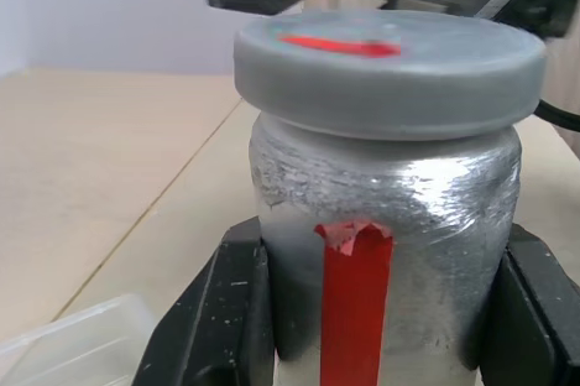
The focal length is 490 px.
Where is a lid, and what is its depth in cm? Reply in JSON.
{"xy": [411, 76], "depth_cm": 5.8}
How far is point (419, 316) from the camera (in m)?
0.071
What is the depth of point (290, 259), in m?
0.074
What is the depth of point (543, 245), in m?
0.081
